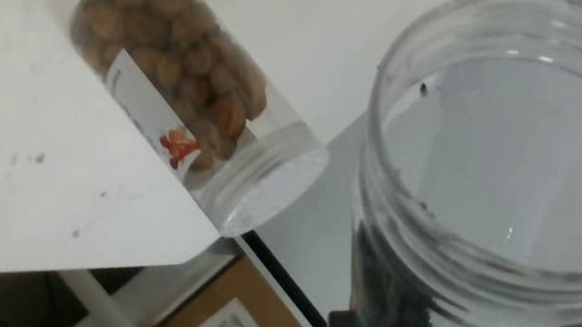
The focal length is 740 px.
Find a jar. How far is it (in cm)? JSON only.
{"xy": [222, 128], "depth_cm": 33.1}
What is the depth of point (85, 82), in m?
0.400
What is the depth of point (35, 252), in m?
0.540
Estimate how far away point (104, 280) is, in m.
1.340
